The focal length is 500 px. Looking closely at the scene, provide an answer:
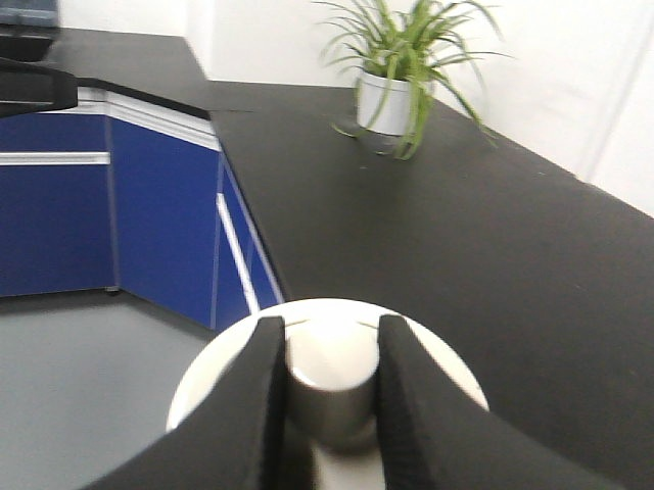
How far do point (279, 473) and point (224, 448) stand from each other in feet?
0.136

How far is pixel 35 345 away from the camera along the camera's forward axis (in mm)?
1501

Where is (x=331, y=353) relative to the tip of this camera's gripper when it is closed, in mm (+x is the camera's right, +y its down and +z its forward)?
(0, -1, -3)

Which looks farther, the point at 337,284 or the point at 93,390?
the point at 93,390

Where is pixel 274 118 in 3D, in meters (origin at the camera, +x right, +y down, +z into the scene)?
(-0.132, -0.261, 1.213)

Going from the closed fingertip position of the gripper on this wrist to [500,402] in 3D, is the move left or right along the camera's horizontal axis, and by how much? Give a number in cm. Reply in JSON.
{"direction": "right", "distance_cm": 16.6}

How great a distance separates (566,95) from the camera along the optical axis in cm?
115.4

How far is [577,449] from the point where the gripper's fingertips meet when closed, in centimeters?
43.9

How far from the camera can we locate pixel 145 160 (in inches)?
53.53

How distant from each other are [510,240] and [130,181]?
41.40 inches

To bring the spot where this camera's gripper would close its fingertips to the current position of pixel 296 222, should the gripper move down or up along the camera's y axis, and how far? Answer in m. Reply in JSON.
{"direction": "up", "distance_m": 0.038}

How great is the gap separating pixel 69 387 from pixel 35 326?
31.8 cm

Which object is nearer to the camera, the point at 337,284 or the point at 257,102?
the point at 337,284

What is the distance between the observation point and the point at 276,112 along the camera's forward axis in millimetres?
1267

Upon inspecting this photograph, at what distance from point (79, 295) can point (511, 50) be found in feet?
5.077

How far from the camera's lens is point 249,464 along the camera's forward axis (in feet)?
0.216

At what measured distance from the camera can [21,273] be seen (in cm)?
151.9

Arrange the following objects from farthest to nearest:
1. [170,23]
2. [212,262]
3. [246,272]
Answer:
[170,23]
[212,262]
[246,272]

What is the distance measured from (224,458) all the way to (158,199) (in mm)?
1421

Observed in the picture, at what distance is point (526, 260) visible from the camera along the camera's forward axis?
0.755 metres

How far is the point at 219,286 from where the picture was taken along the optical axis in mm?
1452

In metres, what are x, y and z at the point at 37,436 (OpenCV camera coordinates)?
(-0.714, 0.513, 1.238)

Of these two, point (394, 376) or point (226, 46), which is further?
point (226, 46)

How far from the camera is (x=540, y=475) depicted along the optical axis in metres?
0.060

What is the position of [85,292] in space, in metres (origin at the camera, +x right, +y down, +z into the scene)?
(-0.839, 0.226, 1.745)

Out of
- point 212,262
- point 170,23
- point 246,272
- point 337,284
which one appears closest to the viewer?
point 337,284

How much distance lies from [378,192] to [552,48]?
62.6 cm
